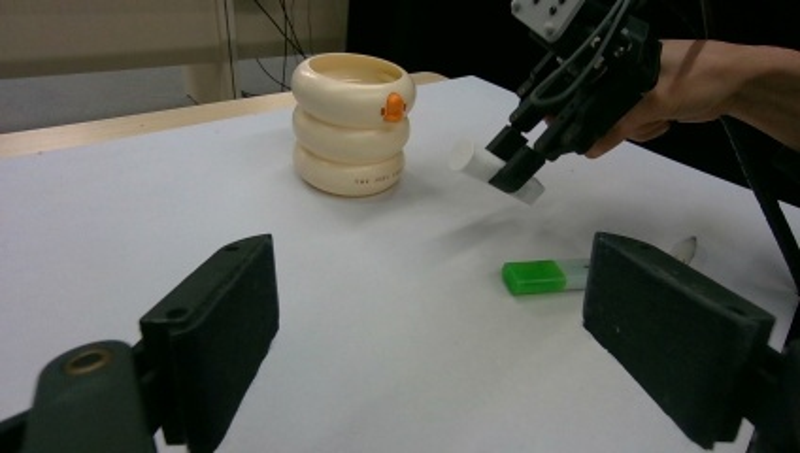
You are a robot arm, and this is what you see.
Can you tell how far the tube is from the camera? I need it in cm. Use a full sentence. The camera is separated from the tube by 29.9 centimeters.
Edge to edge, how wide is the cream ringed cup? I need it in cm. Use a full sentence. To grasp the cream ringed cup, the gripper must open about 9.6 centimeters.
